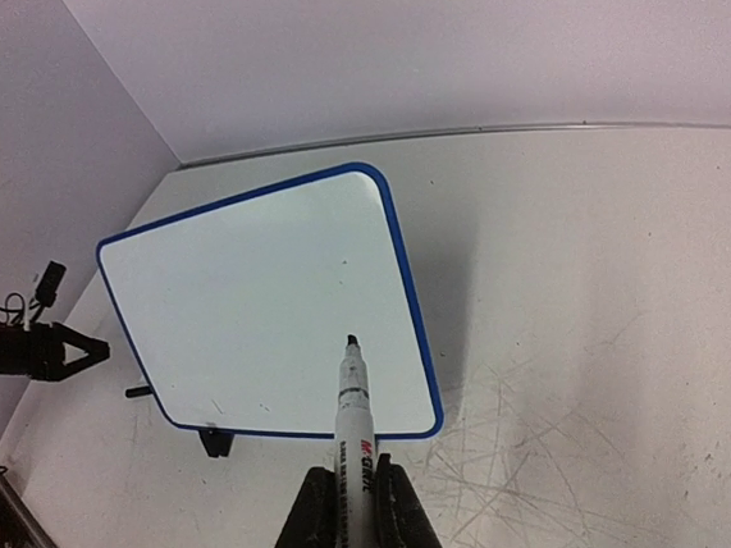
Please report the distance between the lens and the uncapped white marker at x=356, y=435. A rough figure will do.

About 100 millimetres

What's the distance from my viewpoint to the point at x=428, y=543? A rough figure will do.

About 63 millimetres

From the camera, how far is the point at x=496, y=309? A rough figure will do.

About 403 millimetres

Depth-wise, the point at x=580, y=534 or the point at x=142, y=533: which comes first?

The point at x=580, y=534

I'd like the distance from the camera to the point at x=268, y=58. A rough figure will do.

About 630 millimetres

hey which is further back, the point at x=729, y=396 or the point at x=237, y=461

The point at x=237, y=461

how far the uncapped white marker at x=356, y=435 from the point at x=428, y=543
A rough figure will do.

About 39 millimetres

